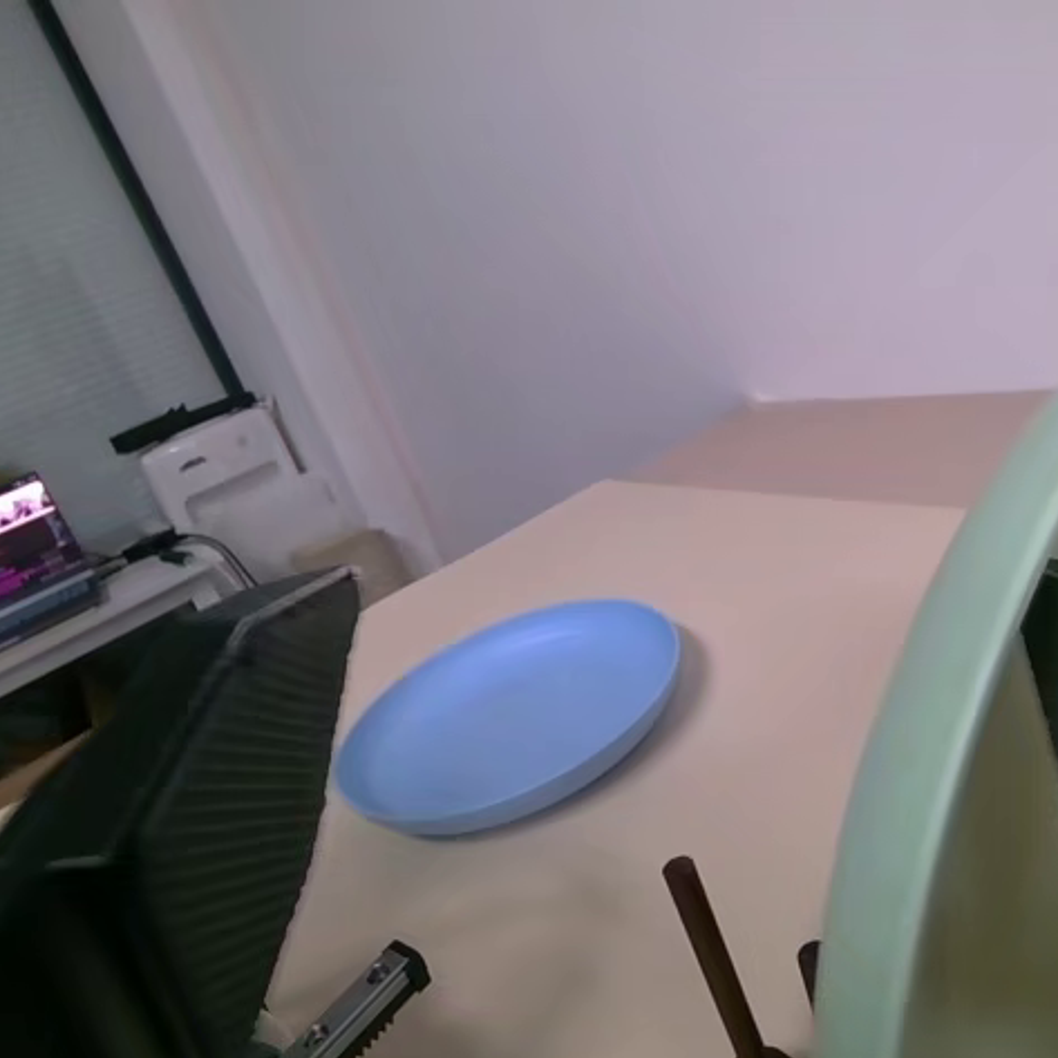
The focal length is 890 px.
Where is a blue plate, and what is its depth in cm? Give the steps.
Pixel: (524, 710)
Endpoints: (350, 801), (678, 637)
Size in pixels = √((678 - 350)² + (801 - 637)²) = 367 px
Real size ≈ 18.8 cm
Distance = focal length · real size / size in pixels = 890 · 18.8 / 367 = 45.6 cm
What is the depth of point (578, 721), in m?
0.458
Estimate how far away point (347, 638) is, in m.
0.096
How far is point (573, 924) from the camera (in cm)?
33.1
